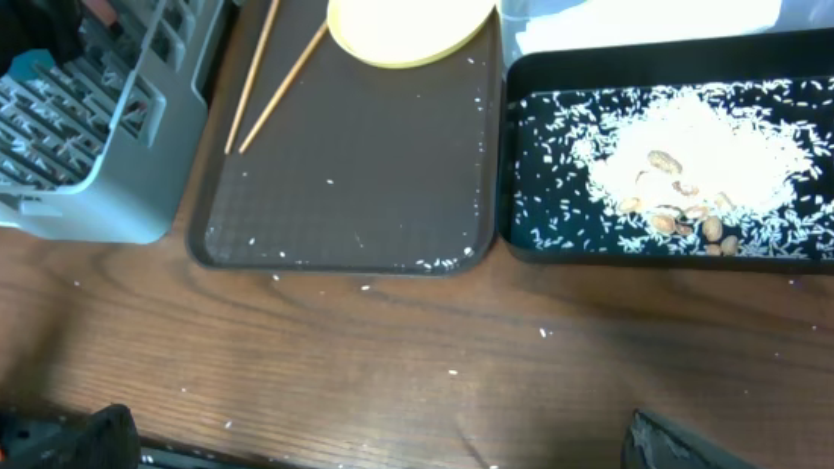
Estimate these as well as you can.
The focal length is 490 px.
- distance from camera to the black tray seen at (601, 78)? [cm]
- 42.1 cm
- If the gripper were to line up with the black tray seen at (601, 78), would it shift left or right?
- right
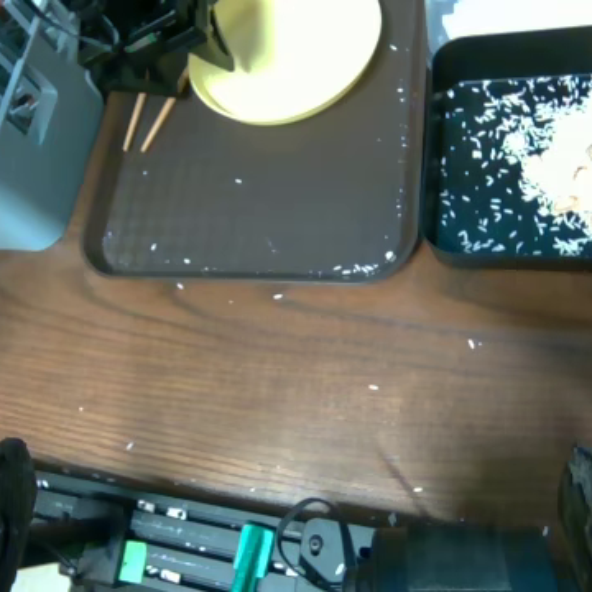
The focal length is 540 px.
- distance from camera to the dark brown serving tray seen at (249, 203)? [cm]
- 45.9 cm
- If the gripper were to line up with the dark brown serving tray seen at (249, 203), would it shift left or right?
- left
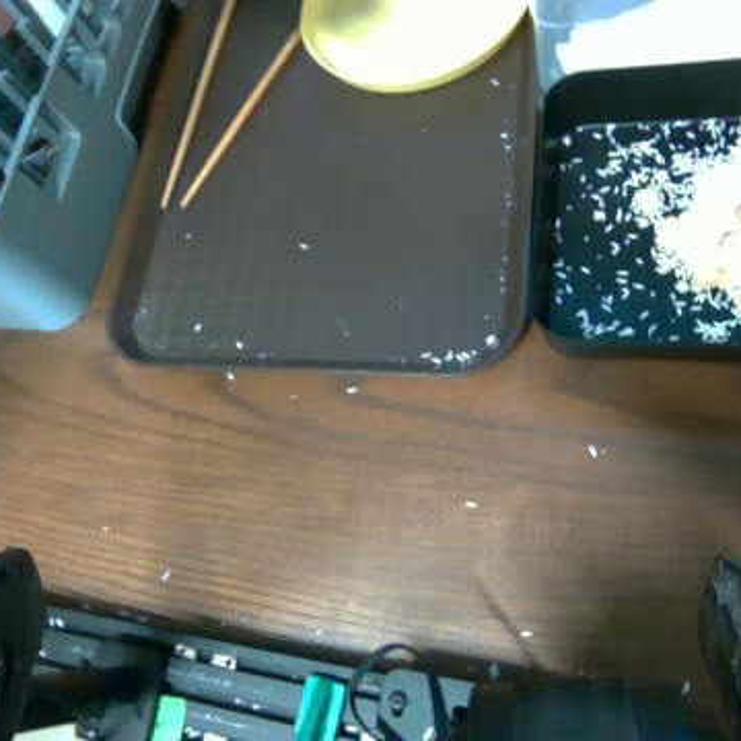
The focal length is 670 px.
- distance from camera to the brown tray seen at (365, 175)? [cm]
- 48.2 cm
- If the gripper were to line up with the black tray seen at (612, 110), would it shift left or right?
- right
